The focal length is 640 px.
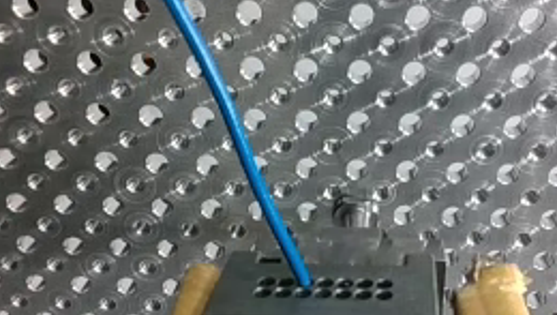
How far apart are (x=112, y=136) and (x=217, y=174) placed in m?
0.043

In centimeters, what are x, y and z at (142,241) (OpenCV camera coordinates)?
(-5.7, 3.6, 28.0)

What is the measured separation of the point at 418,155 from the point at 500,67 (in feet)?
0.147

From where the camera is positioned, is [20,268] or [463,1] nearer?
[463,1]

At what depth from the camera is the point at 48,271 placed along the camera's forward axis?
0.292 m

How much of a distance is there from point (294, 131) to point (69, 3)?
9.2 cm

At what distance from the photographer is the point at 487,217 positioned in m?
0.257

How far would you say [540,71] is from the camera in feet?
0.756

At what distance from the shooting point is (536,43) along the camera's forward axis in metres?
0.227

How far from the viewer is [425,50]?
233mm

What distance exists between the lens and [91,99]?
257 millimetres

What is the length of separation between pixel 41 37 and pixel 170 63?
4.7cm

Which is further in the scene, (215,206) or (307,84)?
(215,206)

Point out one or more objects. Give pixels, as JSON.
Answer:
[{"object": "blue cable", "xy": [223, 108]}, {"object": "black connector", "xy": [322, 309]}]

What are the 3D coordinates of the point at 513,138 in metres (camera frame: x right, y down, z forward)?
(0.090, -0.008, 0.242)

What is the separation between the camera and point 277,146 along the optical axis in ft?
0.837

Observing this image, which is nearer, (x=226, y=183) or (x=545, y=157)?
(x=545, y=157)

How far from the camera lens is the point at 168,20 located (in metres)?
0.241
